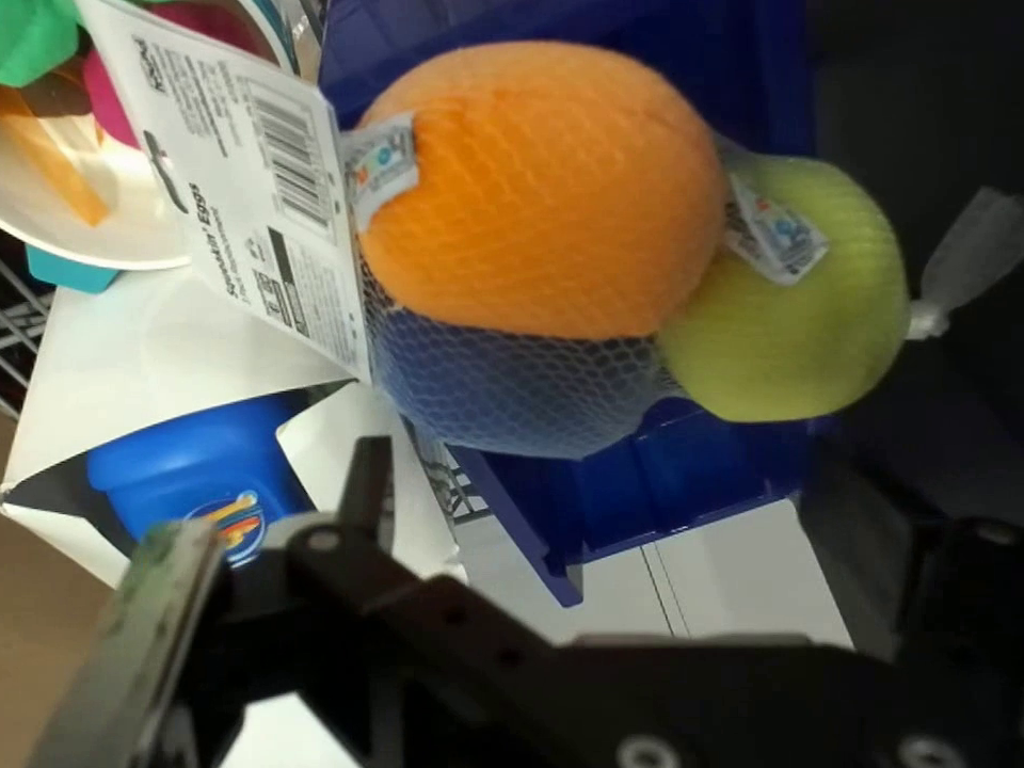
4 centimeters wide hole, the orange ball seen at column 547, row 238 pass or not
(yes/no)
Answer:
no
